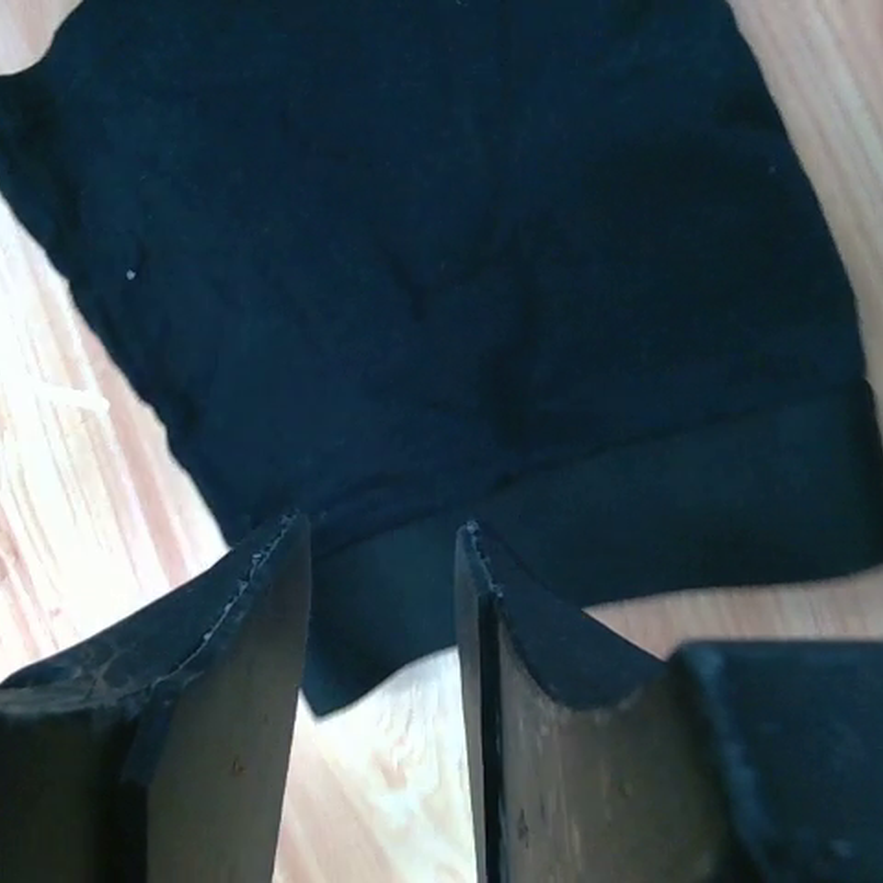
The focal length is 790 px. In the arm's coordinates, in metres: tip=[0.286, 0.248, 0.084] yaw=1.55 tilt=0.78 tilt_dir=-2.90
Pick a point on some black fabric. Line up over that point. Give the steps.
Black fabric: at (427, 229)
Spot straight below the gripper: (449, 476)
Gap right in the picture ≈ -0.005 m
Gap up in the picture ≈ 0.063 m
Picture right, in the arm's axes = (cos(yaw), sin(yaw)) = (cos(1.55), sin(1.55)) = (0.021, 1.000)
Picture up, in the arm's axes = (-sin(yaw), cos(yaw)) = (-1.000, 0.021)
Move = gap right × picture right + gap up × picture up = -0.005 × (0.021, 1.000) + 0.063 × (-1.000, 0.021) = (-0.063, -0.004) m
Goal = tip + move = (0.286, 0.248) + (-0.063, -0.004) = (0.223, 0.244) m
Length of the move = √((-0.063)² + (-0.004)²) = 0.063 m
Lined up before the move (within 0.02 m)? 0.063 ≥ 0.02, so no
